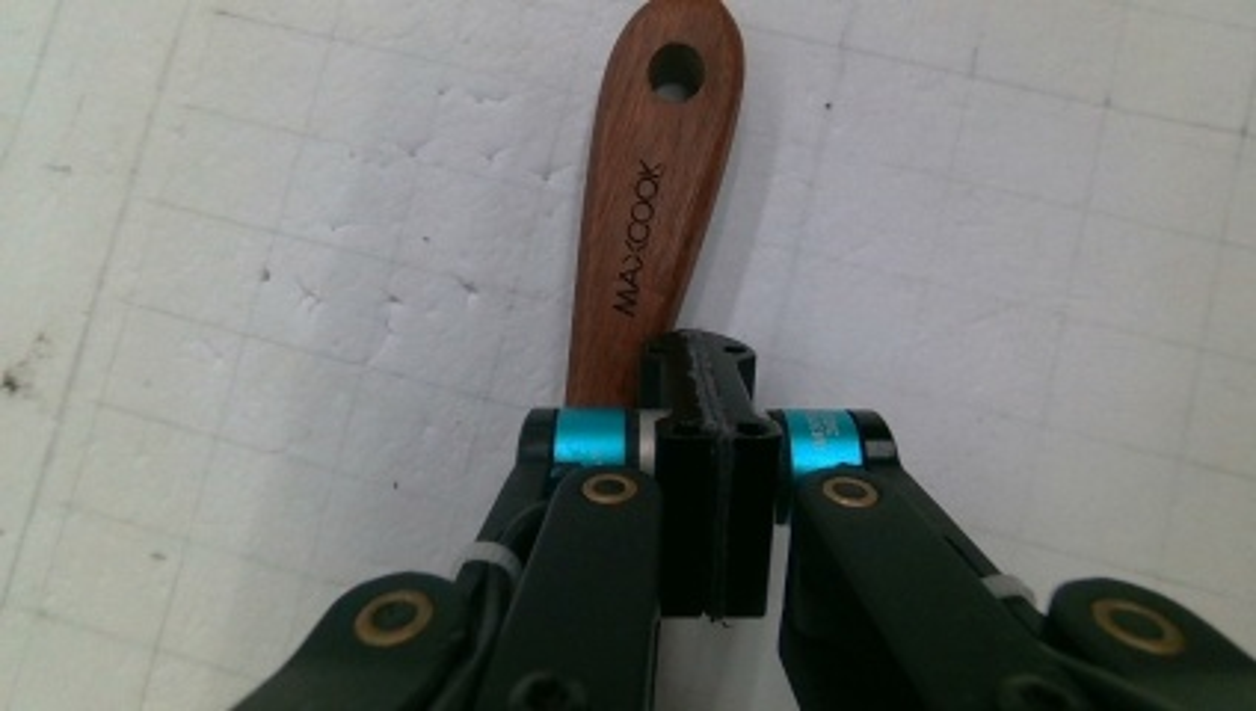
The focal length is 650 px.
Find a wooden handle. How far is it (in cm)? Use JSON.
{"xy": [667, 102], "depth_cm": 10.6}
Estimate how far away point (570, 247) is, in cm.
11.8
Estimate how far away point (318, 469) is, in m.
0.12
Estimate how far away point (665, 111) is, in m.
0.11
